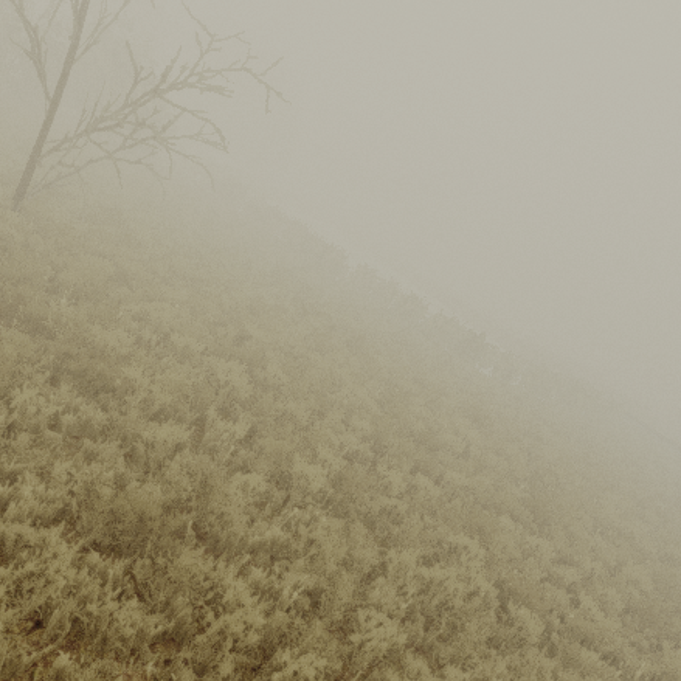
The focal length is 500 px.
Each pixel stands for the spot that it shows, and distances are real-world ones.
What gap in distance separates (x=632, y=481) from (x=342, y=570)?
54.4ft

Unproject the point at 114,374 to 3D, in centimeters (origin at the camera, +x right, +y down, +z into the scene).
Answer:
(-307, 45, 726)

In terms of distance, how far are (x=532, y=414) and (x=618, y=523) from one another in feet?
21.4

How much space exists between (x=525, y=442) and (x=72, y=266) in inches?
511

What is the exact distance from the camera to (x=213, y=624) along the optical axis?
4.51m

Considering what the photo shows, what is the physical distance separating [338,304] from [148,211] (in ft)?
24.5

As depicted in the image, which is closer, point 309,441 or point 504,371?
point 309,441

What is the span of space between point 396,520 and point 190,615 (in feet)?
13.9

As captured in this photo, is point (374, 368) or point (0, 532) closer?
point (0, 532)

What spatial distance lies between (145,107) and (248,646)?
29.5 meters

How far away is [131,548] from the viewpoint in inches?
205

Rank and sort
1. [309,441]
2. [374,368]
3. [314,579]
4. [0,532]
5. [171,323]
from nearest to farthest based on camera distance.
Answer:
[0,532]
[314,579]
[309,441]
[171,323]
[374,368]

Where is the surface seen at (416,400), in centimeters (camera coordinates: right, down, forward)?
(218, 168, 1381)

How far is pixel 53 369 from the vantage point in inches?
294

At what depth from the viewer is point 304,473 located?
7176 millimetres

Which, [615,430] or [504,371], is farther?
[615,430]

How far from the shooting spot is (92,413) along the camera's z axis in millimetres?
6625

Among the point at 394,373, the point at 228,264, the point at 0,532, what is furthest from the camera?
the point at 228,264

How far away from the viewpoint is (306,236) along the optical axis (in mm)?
28996

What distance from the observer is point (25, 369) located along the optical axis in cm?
673

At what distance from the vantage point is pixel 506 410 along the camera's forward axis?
702 inches

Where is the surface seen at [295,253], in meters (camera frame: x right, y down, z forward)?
(-2.29, -4.71, 26.93)
